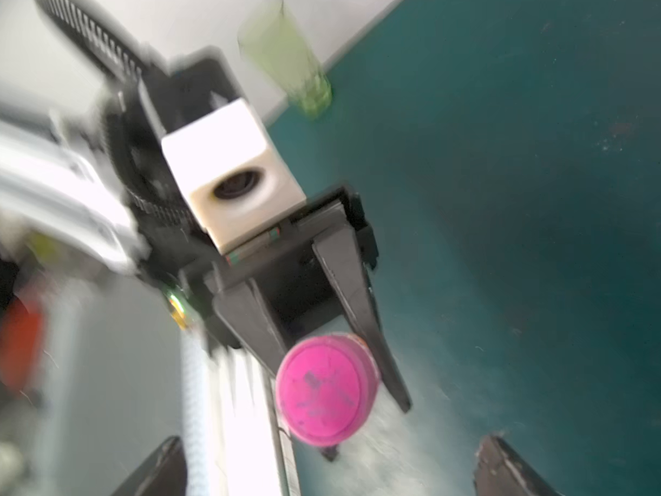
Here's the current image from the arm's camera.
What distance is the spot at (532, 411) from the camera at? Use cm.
29.0 cm

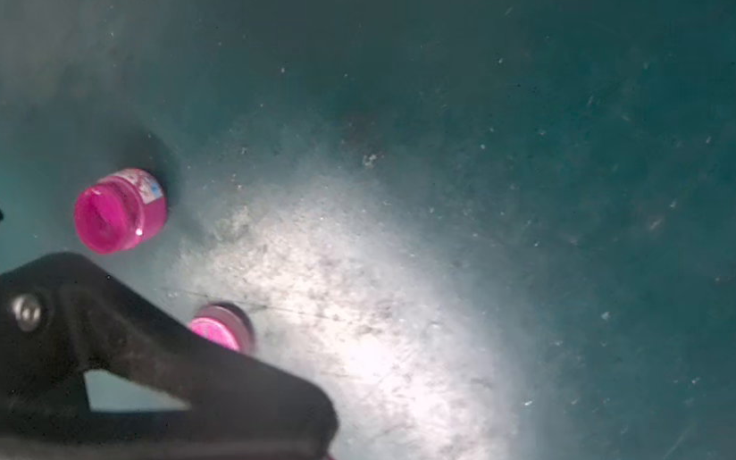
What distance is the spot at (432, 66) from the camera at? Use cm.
24.3 cm

